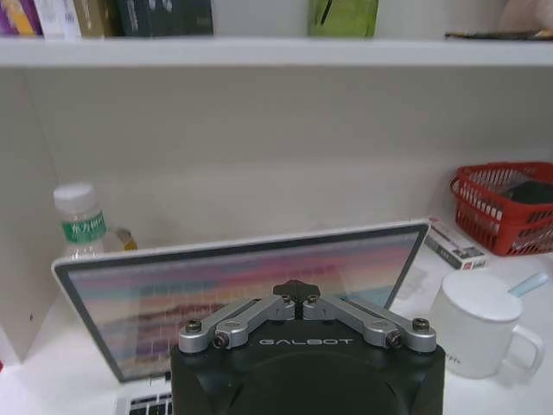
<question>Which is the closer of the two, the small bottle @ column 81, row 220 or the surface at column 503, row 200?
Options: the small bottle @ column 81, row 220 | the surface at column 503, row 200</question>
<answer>the small bottle @ column 81, row 220</answer>
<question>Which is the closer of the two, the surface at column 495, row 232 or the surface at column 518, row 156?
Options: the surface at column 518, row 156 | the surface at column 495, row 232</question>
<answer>the surface at column 495, row 232</answer>
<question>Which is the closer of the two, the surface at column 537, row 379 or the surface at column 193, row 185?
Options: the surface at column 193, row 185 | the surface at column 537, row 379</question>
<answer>the surface at column 537, row 379</answer>
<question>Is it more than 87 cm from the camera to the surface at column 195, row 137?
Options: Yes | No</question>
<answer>No</answer>
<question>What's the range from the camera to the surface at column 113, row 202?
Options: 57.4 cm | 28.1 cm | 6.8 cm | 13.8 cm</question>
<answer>57.4 cm</answer>
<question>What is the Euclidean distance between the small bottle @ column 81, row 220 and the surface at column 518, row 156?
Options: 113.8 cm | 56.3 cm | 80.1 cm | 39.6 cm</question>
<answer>80.1 cm</answer>
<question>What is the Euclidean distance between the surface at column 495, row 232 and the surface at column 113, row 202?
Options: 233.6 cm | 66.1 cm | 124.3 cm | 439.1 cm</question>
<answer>66.1 cm</answer>
